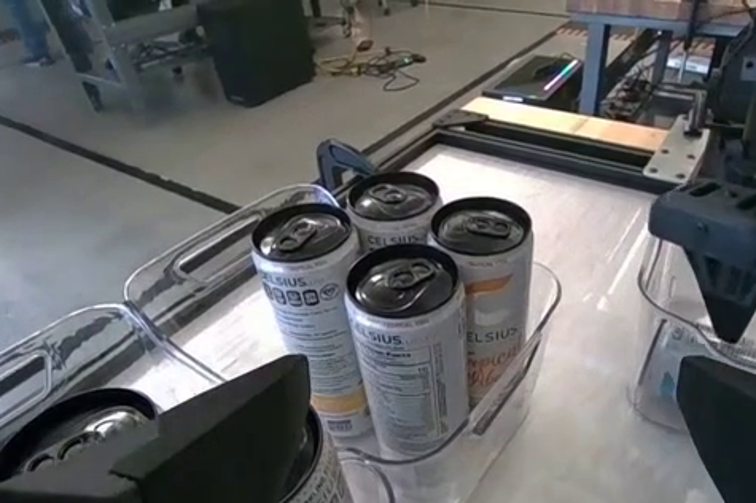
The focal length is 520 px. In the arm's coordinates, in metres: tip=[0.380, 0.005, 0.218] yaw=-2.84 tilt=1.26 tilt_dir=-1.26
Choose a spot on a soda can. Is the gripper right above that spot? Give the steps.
Soda can: at (406, 288)
Where the gripper would land: below the picture
Offset right in the picture ≈ -0.035 m
Offset up in the picture ≈ 0.119 m
Picture right, in the arm's axes = (cos(yaw), sin(yaw)) = (cos(-2.84), sin(-2.84)) = (-0.955, -0.297)
Picture up, in the arm's axes = (-sin(yaw), cos(yaw)) = (0.297, -0.955)
Move = offset right × picture right + offset up × picture up = -0.035 × (-0.955, -0.297) + 0.119 × (0.297, -0.955) = (0.069, -0.103) m
Target = tip + move = (0.380, 0.005) + (0.069, -0.103) = (0.449, -0.098) m
Length of the move = √(0.069² + (-0.103)²) = 0.124 m
Lined up (within 0.02 m)? 0.124 ≥ 0.02, so no
